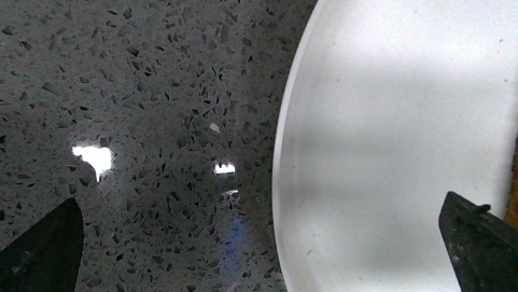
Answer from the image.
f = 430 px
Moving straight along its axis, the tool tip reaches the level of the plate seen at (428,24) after 3.9 cm.
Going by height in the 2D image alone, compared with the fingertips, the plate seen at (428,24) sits higher.
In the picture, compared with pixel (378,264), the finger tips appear higher.
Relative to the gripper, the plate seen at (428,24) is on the right.
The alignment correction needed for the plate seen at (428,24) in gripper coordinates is 4.9 cm right and 3.3 cm up.
